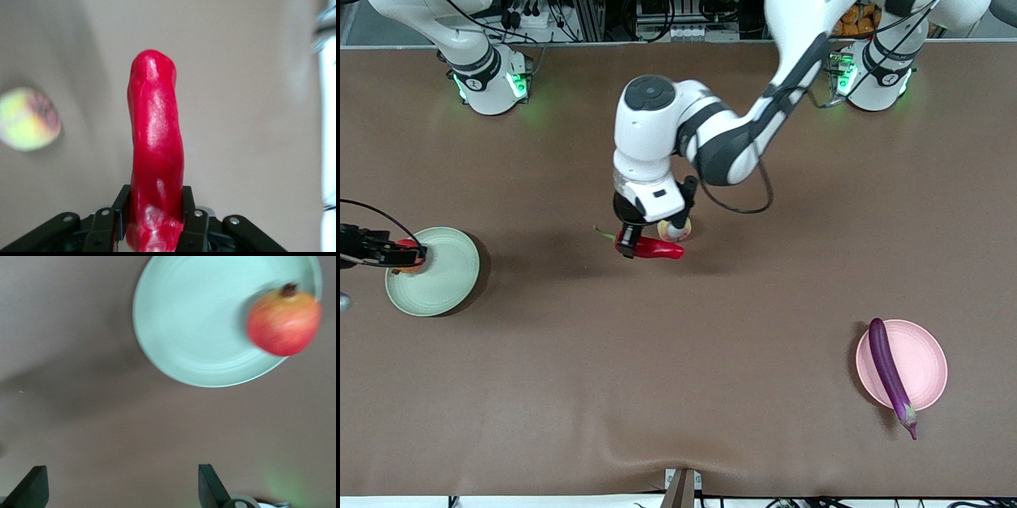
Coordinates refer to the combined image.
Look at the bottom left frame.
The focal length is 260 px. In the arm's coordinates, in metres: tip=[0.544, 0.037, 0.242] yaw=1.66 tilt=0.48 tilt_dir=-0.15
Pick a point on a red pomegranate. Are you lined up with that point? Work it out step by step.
Red pomegranate: pixel (283, 322)
Spot straight below the gripper: (149, 329)
Error right in the image ~ 0.149 m
Error up in the image ~ 0.037 m
Image right, in the arm's axes = (cos(yaw), sin(yaw)) = (cos(1.66), sin(1.66)) = (-0.089, 0.996)
Image up, in the arm's axes = (-sin(yaw), cos(yaw)) = (-0.996, -0.089)
Move = error right * image right + error up * image up = 0.149 * (-0.089, 0.996) + 0.037 * (-0.996, -0.089) = (-0.050, 0.145) m
Target = tip + move = (0.544, 0.037) + (-0.050, 0.145) = (0.494, 0.182) m
Distance to move = sqrt((-0.050)**2 + 0.145**2) = 0.153 m
Lined up (within 0.02 m)? 0.153 >= 0.02, so no
